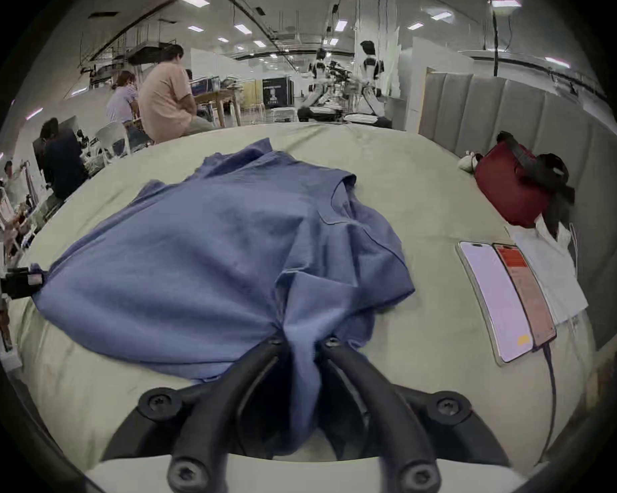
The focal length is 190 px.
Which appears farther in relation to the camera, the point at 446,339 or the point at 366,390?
the point at 446,339

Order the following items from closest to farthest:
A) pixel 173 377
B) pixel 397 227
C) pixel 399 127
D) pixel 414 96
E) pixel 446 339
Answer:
pixel 173 377, pixel 446 339, pixel 397 227, pixel 414 96, pixel 399 127

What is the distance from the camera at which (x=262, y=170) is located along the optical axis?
294 millimetres

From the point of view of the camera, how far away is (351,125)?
27.76 inches

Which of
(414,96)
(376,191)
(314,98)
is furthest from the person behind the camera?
(314,98)

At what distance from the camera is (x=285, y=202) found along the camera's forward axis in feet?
0.540

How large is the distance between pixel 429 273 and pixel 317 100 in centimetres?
390.3

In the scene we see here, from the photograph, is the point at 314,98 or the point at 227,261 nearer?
the point at 227,261

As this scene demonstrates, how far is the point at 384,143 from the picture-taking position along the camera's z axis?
0.498m

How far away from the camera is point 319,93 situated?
106.48 inches

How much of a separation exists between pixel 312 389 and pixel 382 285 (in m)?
0.085

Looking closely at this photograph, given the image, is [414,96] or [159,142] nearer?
[159,142]

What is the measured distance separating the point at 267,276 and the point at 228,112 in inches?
215.55

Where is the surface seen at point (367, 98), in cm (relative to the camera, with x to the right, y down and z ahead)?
(82.9, -207.5, 205.2)

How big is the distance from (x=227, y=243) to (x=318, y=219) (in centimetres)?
7.5

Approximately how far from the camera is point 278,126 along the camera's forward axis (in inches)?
26.30

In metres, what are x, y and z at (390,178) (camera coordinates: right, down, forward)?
(0.147, -0.122, 0.305)

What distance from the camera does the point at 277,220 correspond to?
0.490 ft

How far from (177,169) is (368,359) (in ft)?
1.644

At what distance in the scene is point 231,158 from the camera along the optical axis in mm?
313

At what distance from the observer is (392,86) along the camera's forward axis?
216.3 cm

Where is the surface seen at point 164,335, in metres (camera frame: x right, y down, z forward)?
(-0.098, 0.061, 0.096)

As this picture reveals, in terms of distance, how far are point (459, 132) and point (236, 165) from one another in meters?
0.735
